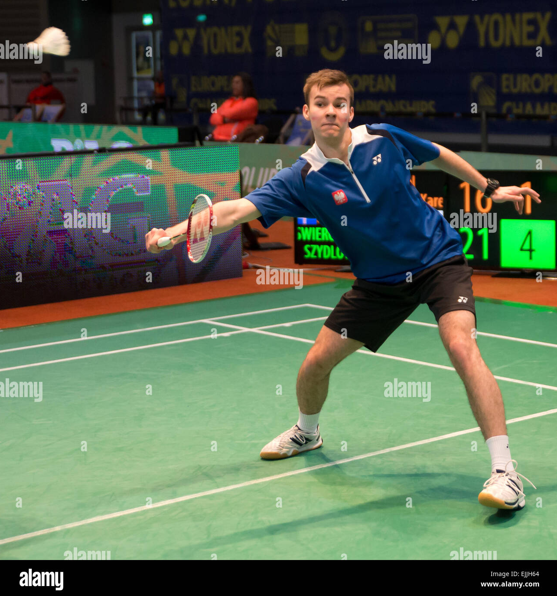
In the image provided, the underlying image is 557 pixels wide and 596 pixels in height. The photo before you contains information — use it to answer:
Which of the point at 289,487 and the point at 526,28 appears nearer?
the point at 289,487

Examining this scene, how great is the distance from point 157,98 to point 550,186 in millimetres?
13907

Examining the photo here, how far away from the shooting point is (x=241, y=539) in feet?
13.4

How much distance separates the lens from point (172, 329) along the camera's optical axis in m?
8.26

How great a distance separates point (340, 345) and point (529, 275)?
5.84 metres

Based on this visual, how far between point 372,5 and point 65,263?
10431 millimetres

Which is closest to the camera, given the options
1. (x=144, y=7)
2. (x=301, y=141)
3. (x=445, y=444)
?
(x=445, y=444)

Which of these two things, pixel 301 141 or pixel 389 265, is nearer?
pixel 389 265

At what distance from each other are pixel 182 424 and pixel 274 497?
1270mm

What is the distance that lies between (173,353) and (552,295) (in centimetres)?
383

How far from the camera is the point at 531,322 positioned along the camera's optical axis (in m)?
8.20

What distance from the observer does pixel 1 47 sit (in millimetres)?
28724

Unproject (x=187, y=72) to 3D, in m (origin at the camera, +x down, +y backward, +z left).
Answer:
(-4.89, -21.39, 1.97)

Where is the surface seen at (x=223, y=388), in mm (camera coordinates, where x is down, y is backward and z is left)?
(590, -6418, 355)

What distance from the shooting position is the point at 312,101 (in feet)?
14.9

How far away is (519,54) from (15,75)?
13.1m

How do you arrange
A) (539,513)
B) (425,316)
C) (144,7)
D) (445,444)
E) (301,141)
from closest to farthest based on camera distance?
(539,513), (445,444), (425,316), (301,141), (144,7)

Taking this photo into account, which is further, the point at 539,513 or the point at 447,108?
the point at 447,108

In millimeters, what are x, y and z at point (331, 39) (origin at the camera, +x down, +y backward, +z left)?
(-4875, -18576, -996)

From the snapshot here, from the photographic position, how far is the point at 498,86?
16.3 metres

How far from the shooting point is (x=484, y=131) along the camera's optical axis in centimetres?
1308

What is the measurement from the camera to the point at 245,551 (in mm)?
3957

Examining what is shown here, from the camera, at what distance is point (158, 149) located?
1016cm
